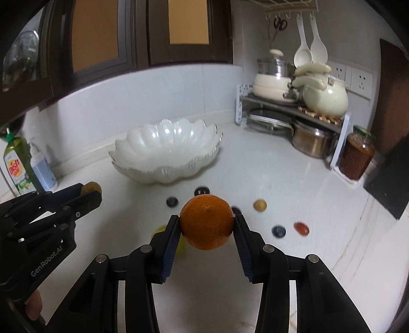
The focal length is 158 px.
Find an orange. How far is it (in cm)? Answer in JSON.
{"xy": [207, 221], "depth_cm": 10.6}
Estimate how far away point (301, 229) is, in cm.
21.8
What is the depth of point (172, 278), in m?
0.179
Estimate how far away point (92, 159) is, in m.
0.428
